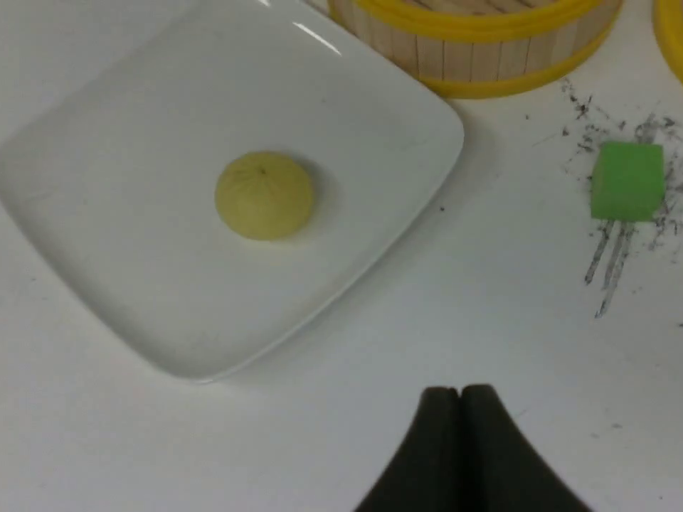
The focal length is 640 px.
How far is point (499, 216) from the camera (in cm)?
40.3
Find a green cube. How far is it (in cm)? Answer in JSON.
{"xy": [627, 176], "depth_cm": 37.3}
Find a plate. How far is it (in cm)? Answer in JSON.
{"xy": [255, 79], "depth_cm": 45.0}
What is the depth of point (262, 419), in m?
0.35
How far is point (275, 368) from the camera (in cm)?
36.3
